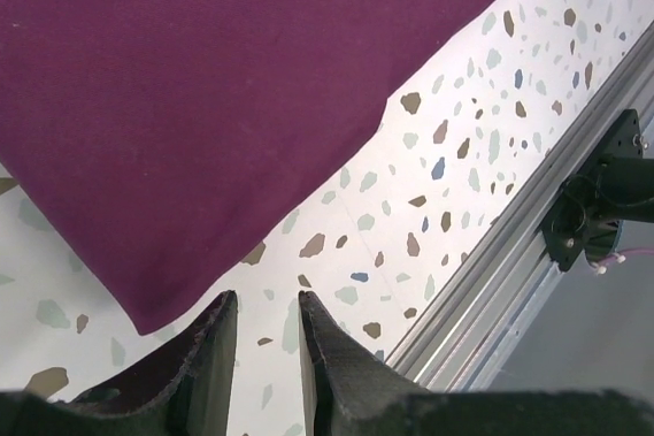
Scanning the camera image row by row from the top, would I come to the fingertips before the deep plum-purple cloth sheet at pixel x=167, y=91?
no
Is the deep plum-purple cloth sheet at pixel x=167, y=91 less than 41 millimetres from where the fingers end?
no
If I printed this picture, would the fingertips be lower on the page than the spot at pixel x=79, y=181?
yes
